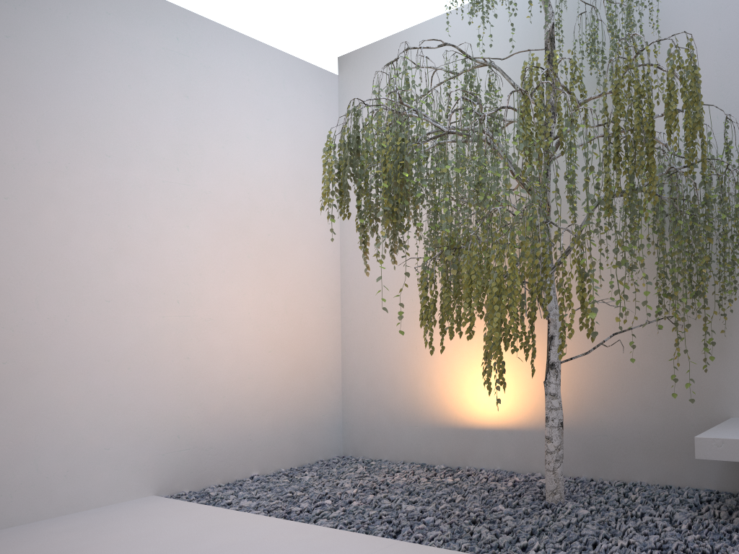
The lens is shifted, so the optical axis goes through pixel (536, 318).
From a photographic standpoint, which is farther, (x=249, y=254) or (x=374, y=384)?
(x=374, y=384)

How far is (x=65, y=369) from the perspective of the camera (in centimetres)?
343

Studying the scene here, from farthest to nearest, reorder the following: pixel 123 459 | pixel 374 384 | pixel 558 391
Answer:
pixel 374 384, pixel 123 459, pixel 558 391

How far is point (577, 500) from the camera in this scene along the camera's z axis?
3.37m

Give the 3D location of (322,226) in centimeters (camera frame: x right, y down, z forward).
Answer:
(-180, -75, 498)

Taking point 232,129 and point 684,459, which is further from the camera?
point 232,129

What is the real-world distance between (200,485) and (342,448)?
118cm

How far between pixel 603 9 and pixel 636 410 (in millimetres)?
2544

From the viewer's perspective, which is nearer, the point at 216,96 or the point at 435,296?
the point at 435,296

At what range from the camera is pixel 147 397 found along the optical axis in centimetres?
379

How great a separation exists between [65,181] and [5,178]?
27 centimetres

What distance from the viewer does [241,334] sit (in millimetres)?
4338

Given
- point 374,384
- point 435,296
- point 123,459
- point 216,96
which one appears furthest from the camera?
point 374,384

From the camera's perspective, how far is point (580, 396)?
3903 mm

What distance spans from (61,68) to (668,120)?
11.4ft

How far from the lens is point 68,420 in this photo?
3431 mm

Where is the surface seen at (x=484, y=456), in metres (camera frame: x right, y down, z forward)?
(-0.38, 0.98, 4.29)

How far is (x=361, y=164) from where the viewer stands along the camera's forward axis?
279 centimetres

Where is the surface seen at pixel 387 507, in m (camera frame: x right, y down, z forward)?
(-0.83, 1.05, 3.36)

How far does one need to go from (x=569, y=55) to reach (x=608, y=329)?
1828mm

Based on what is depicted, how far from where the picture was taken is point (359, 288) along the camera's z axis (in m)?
4.99

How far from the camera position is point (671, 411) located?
3.59 meters

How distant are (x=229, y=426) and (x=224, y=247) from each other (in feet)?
4.13
